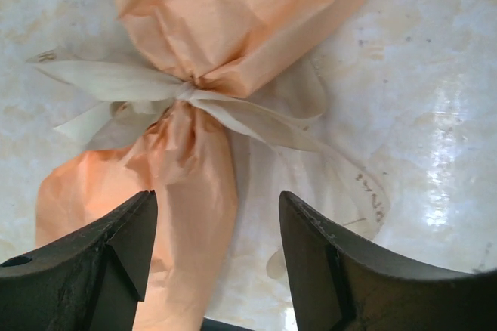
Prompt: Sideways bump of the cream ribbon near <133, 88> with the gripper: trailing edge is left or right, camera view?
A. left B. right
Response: B.

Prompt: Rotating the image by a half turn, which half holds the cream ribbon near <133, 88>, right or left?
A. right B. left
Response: A.

